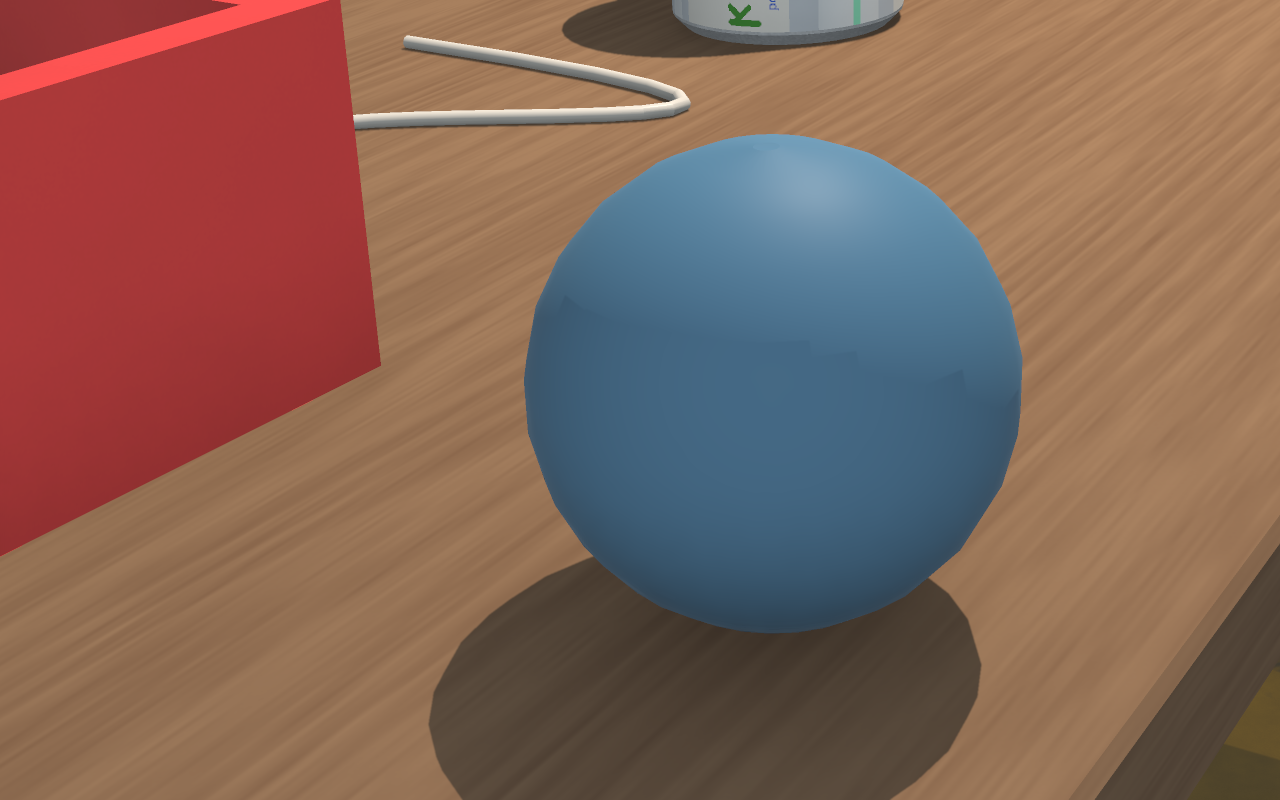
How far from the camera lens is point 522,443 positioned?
0.364 meters

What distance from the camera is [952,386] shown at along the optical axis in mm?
266

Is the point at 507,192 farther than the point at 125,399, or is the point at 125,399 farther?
the point at 507,192

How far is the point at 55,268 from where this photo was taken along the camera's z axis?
33.0 cm

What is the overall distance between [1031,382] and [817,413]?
0.131 m

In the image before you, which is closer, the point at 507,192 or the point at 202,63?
the point at 202,63

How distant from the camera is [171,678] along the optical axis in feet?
0.974

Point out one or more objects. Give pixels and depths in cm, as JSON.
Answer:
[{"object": "ball", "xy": [773, 383], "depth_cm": 25.8}]

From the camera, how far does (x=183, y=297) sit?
0.354 m

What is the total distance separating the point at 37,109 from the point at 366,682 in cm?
10.9

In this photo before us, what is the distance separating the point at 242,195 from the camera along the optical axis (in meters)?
0.360

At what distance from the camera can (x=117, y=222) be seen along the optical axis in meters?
0.338

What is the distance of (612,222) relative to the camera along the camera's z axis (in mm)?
278

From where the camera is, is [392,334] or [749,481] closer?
[749,481]

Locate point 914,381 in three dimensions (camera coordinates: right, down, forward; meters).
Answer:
(0.036, -0.002, 0.262)

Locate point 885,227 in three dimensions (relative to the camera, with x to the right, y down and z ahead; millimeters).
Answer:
(33, -23, 268)

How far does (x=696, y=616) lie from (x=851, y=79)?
1.039ft

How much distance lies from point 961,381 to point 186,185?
152mm
